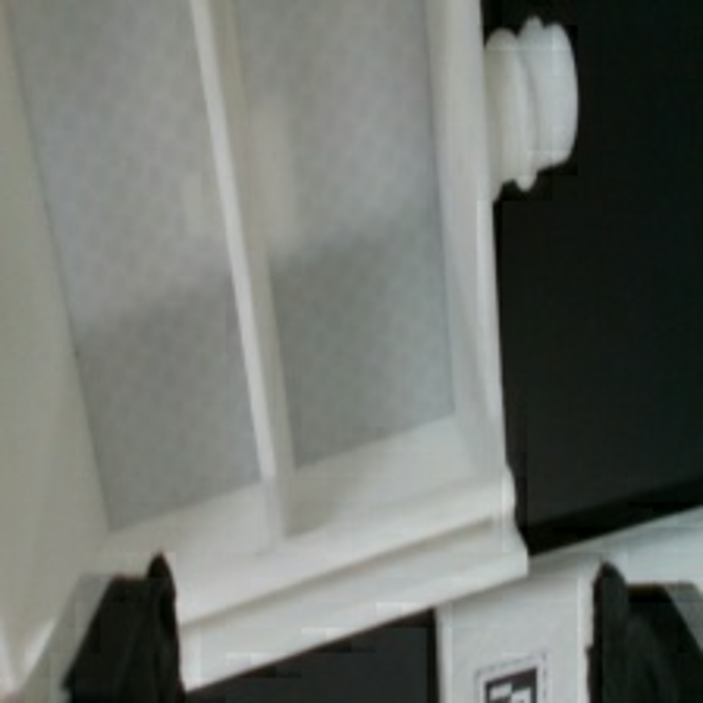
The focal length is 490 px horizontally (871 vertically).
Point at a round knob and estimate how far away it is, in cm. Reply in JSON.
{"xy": [535, 95], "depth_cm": 12.5}
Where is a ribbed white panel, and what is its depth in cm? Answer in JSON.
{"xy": [299, 315], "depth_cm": 16.6}
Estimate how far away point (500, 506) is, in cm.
12.5
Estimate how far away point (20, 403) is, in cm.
13.3
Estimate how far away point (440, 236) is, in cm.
16.6
